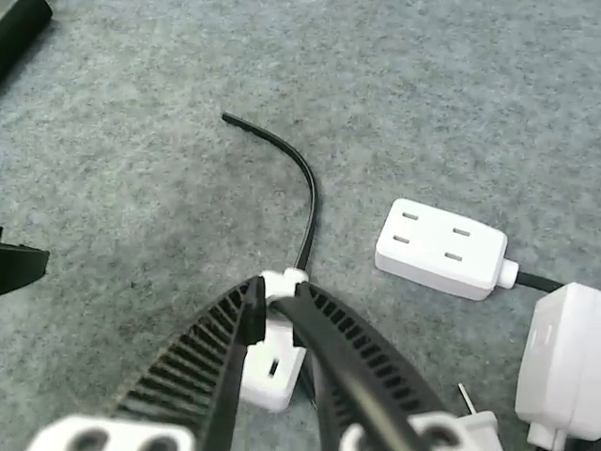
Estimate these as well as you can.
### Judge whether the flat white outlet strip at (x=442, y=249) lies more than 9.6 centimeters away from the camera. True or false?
True

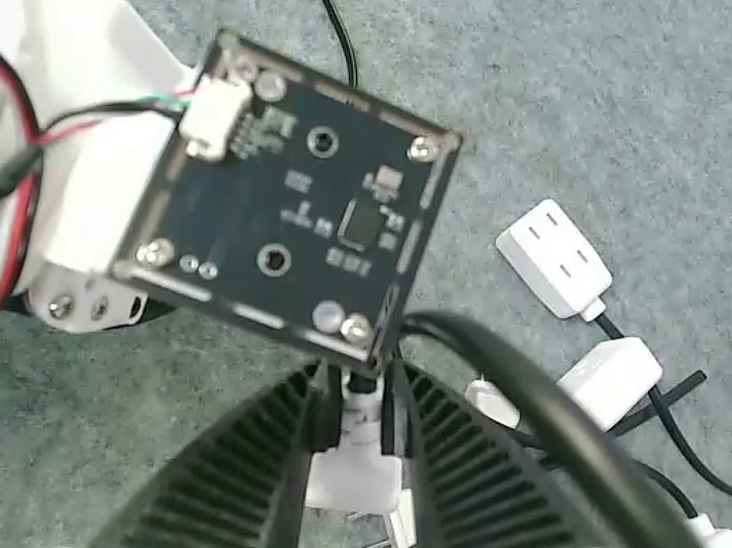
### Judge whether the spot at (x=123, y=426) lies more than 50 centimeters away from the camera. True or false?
False

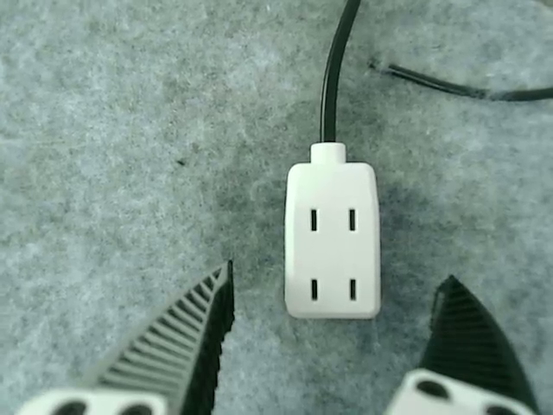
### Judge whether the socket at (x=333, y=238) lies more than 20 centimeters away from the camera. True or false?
False

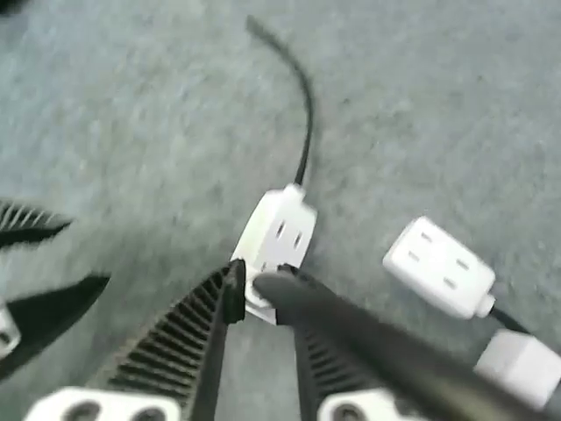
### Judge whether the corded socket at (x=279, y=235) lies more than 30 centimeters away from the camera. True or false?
False

